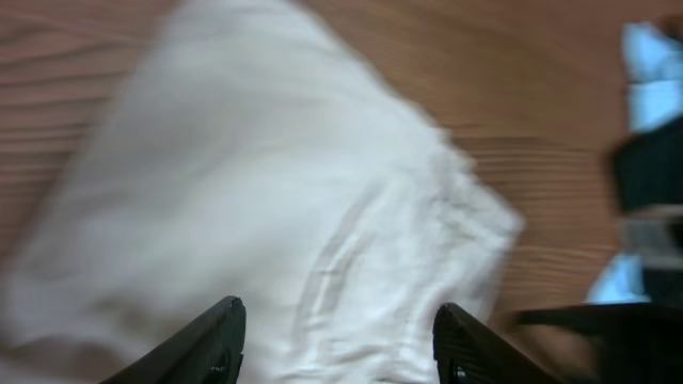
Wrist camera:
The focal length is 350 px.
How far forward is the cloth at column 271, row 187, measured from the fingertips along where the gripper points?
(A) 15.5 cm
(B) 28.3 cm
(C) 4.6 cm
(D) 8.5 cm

(A)

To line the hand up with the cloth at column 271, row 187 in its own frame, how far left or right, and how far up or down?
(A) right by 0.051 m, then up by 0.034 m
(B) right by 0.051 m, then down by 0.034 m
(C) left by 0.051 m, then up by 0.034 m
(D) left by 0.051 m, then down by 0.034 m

(D)

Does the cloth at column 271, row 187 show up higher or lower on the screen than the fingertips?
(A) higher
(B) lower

(A)

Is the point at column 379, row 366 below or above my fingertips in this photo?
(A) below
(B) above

(A)

